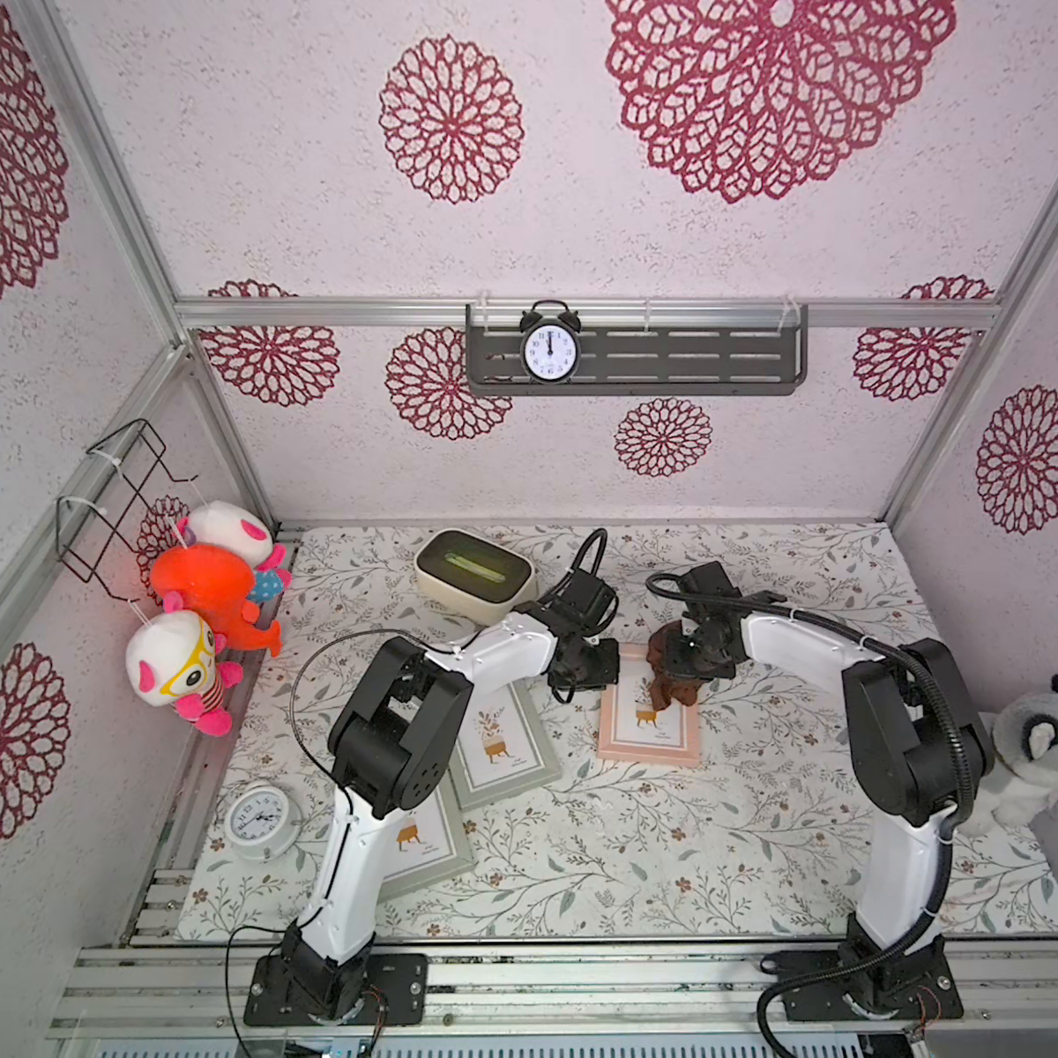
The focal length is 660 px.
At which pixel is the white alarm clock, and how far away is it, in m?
(264, 820), 0.847 m
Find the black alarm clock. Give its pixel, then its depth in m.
(550, 331), 0.907 m
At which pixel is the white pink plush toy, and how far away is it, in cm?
(229, 526), 95.8 cm
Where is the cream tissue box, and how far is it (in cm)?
(458, 575), 107.9 cm
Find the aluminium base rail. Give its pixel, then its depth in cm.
(1057, 987), 77.1 cm
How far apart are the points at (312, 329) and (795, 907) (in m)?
1.04
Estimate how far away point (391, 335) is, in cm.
99.1
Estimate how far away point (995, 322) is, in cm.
94.6
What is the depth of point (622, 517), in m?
1.28
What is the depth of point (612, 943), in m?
0.80
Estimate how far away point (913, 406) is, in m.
1.10
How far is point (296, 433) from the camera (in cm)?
111.8
